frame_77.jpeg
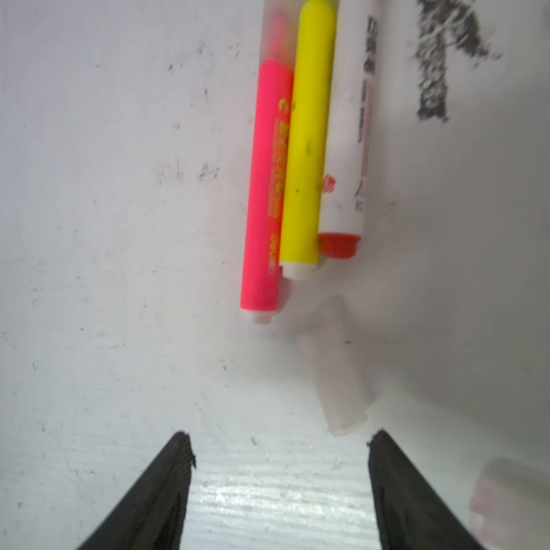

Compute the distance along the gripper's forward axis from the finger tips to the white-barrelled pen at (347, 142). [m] 0.055
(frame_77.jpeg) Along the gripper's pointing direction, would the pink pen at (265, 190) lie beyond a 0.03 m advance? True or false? True.
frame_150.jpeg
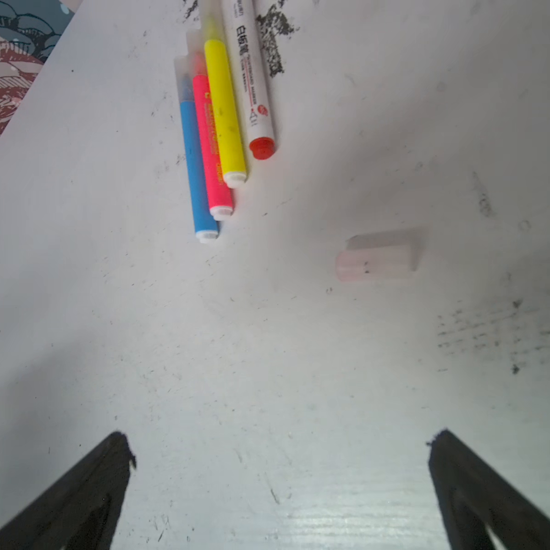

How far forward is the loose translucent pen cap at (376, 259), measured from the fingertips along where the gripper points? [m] 0.078
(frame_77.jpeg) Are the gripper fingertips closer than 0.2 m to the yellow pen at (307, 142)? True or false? True.
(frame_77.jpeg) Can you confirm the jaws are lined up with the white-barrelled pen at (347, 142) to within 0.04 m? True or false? False.
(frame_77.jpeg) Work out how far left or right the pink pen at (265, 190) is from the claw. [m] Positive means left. 0.005
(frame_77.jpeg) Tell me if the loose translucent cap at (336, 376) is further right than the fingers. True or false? True.
